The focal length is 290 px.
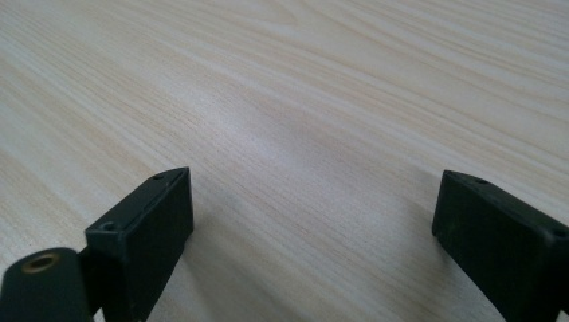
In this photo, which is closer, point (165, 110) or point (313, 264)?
point (313, 264)

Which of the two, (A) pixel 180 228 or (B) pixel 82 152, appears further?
(B) pixel 82 152

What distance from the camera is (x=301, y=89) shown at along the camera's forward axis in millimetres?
132

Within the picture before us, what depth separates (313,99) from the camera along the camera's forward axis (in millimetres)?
129

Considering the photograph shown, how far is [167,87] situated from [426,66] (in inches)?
4.81

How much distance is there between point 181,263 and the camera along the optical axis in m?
0.097

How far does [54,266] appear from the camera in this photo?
1.87 inches

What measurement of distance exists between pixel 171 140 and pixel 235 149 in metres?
0.027

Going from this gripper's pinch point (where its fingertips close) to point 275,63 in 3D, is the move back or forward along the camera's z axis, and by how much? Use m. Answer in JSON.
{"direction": "forward", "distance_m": 0.028}

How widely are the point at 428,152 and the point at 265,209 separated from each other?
0.227 ft

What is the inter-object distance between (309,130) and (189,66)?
0.067 metres

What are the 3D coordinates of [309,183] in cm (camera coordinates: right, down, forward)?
(1.0, 0.8, 11.0)

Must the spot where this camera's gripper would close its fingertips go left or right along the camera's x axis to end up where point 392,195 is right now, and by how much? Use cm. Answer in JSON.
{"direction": "right", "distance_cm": 3.1}

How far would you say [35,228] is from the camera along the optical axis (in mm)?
102

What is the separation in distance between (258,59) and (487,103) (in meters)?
0.106

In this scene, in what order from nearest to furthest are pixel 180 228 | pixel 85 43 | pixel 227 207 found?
pixel 180 228 → pixel 227 207 → pixel 85 43

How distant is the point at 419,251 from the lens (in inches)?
3.88

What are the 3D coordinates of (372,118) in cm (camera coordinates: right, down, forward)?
(3.8, -1.8, 12.5)

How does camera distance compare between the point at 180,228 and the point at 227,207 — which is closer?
the point at 180,228

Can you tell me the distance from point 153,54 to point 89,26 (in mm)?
45

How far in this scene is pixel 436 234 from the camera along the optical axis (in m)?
0.099

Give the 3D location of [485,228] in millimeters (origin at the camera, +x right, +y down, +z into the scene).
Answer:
(49, 17, 71)

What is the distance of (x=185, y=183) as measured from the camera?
7.7 cm

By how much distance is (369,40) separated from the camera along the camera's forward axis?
14.8 centimetres

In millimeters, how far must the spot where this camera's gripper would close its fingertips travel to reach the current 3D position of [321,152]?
12

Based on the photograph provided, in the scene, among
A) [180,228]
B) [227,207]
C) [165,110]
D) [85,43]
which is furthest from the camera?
[85,43]

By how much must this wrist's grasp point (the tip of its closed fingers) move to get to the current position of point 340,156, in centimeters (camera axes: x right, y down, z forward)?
(1.3, -0.8, 0.4)
